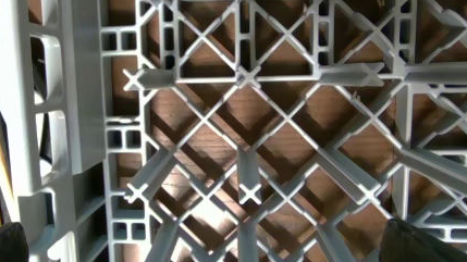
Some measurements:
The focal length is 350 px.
Straight-line range from the fingertips to the rack at (292, 90): 171 mm.
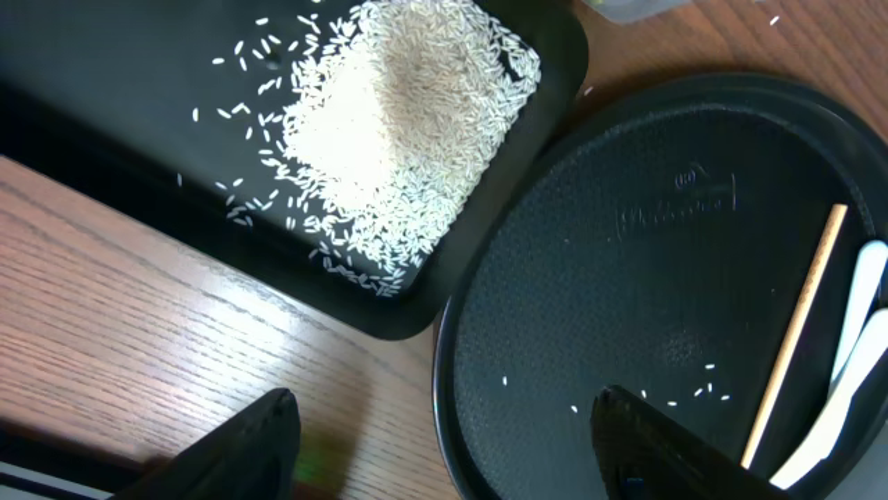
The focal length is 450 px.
Straight-line range from the fingertips to the black rectangular tray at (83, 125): 237 mm.
